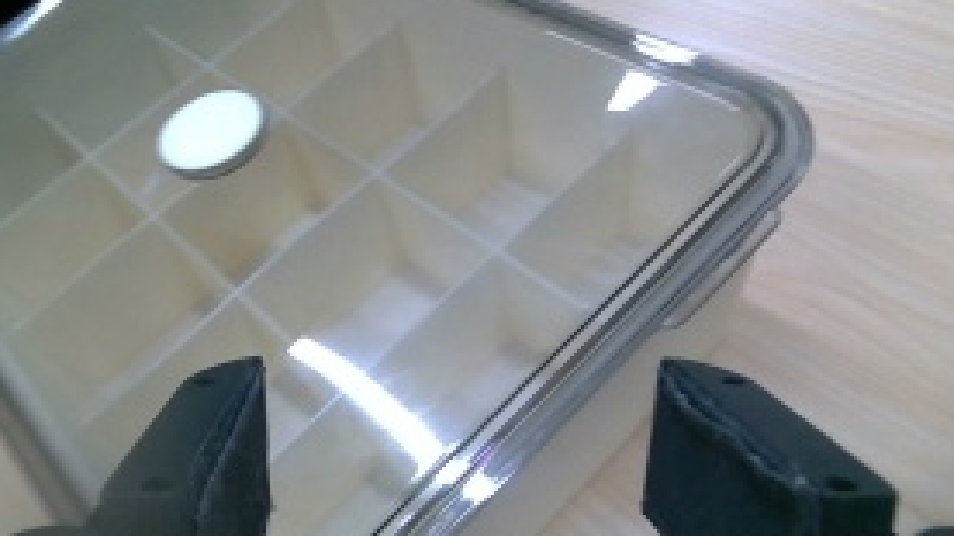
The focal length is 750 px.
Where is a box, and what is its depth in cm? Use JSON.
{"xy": [354, 247], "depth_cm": 27.0}
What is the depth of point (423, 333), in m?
0.226
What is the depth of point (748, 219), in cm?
18.0
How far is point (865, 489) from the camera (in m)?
0.068
